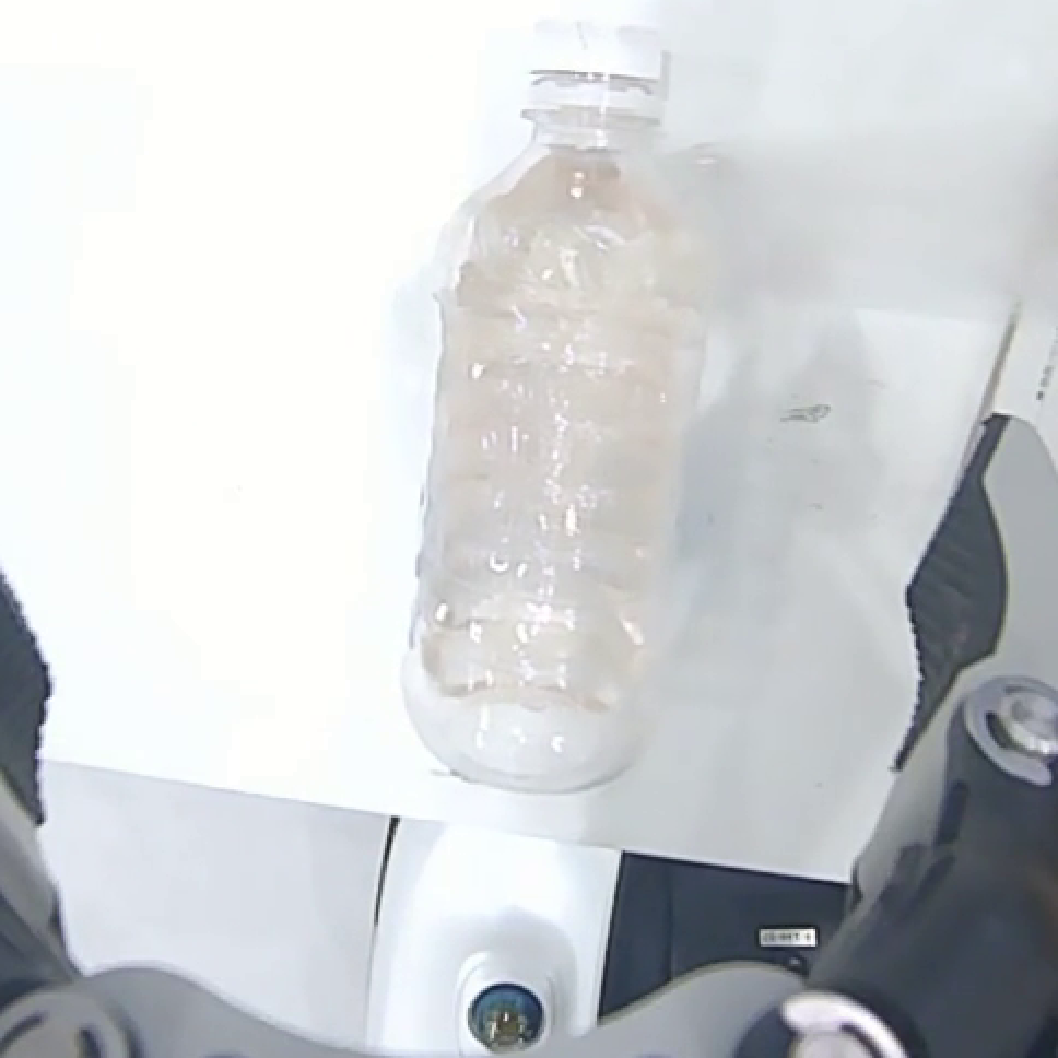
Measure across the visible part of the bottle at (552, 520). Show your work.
True size ≈ 19.0 cm
Opposite edges: (527, 790), (598, 26)
Size in the image = √((598 − 527)² + (790 − 26)²) = 767 px
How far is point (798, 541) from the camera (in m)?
0.295
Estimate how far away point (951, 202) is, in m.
0.268
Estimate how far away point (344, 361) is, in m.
0.291
